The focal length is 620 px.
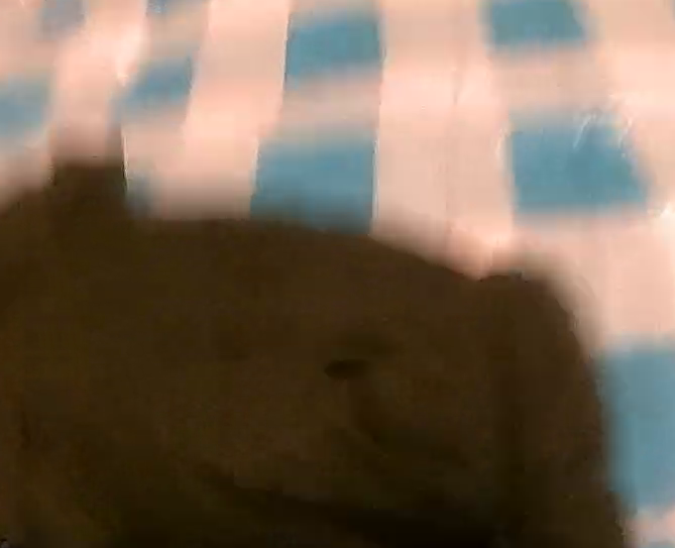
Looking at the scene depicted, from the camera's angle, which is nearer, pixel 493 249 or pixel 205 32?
pixel 493 249

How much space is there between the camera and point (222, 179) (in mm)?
321

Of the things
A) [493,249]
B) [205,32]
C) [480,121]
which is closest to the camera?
[493,249]

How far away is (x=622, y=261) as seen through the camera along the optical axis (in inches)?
9.11

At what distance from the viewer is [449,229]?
0.260 meters

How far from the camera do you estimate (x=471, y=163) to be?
0.943 ft

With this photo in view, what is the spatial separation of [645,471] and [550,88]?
21.6cm

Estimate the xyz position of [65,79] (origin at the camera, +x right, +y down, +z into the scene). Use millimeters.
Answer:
(-198, -155, 428)

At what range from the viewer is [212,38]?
1.353 feet

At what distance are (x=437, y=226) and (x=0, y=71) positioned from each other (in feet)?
1.251

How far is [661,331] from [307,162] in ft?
0.606

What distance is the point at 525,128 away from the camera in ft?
0.976

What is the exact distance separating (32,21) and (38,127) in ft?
0.455

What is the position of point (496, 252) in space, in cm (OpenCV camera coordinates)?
(6.4, -1.0, 24.7)

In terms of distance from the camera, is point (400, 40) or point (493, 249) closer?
point (493, 249)

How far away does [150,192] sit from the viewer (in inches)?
12.97

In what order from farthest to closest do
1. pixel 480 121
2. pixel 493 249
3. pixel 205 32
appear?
pixel 205 32 > pixel 480 121 > pixel 493 249

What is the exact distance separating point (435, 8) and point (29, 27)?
33.2 centimetres

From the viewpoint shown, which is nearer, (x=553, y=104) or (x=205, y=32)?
(x=553, y=104)

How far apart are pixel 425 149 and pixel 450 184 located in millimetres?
29

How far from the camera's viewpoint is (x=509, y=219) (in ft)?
0.849

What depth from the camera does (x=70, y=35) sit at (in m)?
0.452

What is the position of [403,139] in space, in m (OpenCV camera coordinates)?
(0.033, -0.067, 0.309)
